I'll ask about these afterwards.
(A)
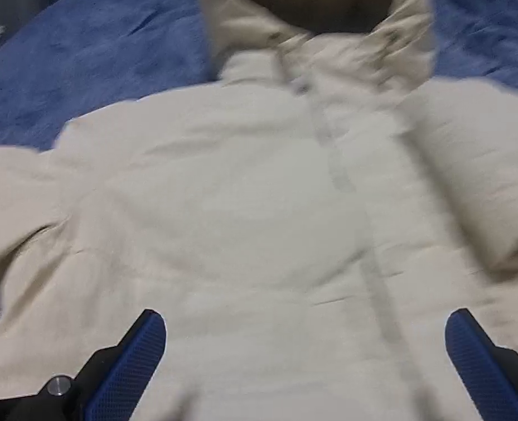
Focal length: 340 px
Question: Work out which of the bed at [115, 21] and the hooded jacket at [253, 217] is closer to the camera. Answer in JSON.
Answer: {"estimate": "hooded jacket"}

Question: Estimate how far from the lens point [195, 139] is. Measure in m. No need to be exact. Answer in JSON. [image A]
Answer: {"estimate_m": 0.29}

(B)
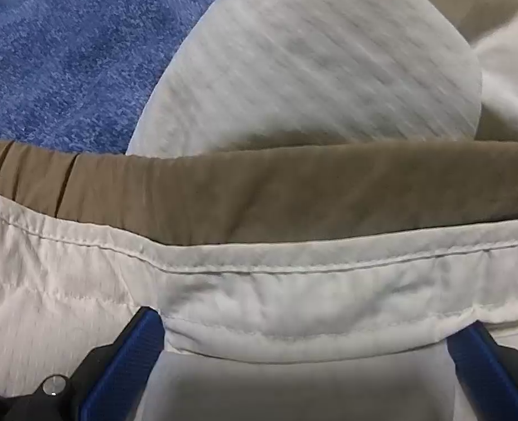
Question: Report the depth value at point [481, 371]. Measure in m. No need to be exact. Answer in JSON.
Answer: {"estimate_m": 0.07}

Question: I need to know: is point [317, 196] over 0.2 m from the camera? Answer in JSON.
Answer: {"estimate": false}

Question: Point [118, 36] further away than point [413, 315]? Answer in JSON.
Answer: {"estimate": true}

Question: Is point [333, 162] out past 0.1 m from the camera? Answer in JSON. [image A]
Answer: {"estimate": true}

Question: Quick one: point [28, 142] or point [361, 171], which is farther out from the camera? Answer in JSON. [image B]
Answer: {"estimate": "point [28, 142]"}

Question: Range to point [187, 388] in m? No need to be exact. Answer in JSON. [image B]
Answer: {"estimate_m": 0.10}

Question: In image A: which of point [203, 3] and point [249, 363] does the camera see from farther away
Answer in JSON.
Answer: {"estimate": "point [203, 3]"}

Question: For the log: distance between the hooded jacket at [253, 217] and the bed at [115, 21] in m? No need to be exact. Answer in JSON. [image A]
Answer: {"estimate_m": 0.65}

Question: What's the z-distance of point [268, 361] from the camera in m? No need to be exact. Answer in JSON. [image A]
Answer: {"estimate_m": 0.15}

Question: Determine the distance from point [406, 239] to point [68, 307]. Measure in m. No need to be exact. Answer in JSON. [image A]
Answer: {"estimate_m": 0.21}

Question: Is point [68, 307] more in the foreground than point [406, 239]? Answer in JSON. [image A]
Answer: {"estimate": true}

